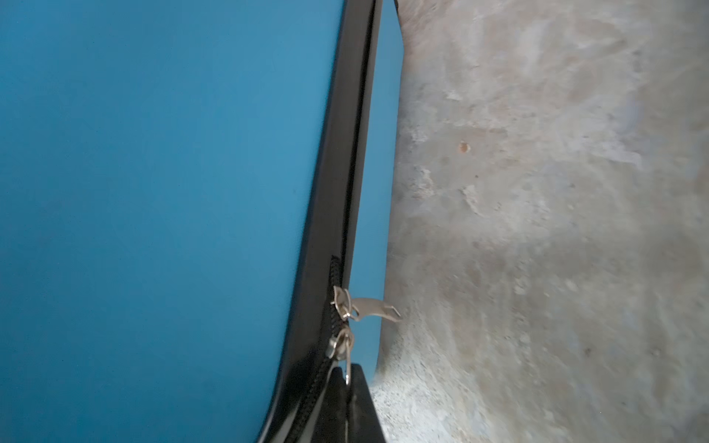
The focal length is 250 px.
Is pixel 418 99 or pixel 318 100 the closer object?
pixel 318 100

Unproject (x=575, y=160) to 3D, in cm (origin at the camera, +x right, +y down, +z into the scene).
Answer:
(14.5, -4.5, 15.3)

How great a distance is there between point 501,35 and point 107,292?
0.960 feet

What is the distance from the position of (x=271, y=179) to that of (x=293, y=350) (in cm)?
5.3

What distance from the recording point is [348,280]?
121mm

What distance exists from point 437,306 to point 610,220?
10.4 cm

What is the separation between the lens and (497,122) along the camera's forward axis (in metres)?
0.19

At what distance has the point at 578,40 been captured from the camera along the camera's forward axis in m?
0.17

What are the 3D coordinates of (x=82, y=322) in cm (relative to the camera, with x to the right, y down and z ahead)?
(-4.9, 1.5, 4.7)

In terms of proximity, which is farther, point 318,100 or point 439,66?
point 439,66

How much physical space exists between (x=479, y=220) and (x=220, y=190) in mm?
169

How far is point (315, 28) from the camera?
0.09 metres

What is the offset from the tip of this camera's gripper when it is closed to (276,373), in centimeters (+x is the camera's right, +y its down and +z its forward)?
(-2.0, -1.0, -1.4)

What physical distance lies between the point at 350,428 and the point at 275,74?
0.10m

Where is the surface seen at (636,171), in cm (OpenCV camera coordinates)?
(16.2, -3.5, 13.7)

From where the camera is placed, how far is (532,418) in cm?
13.0

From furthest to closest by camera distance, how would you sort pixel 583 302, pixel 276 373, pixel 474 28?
1. pixel 474 28
2. pixel 583 302
3. pixel 276 373

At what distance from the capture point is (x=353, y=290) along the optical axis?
129mm

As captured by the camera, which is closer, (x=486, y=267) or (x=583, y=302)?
(x=583, y=302)

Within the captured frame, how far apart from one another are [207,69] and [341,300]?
0.275 ft

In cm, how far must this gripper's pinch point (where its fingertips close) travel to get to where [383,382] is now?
9.8

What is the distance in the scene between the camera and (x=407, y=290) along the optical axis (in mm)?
186

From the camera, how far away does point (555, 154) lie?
0.16 metres

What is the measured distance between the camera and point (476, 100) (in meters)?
0.20

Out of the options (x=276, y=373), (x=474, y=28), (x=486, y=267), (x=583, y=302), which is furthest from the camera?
(x=474, y=28)

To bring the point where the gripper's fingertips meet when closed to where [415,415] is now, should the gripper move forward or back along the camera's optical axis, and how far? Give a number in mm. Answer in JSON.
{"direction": "forward", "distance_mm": 64}

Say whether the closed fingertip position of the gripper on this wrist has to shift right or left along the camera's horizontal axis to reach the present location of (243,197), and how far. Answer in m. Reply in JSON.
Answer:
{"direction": "left", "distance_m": 0.025}
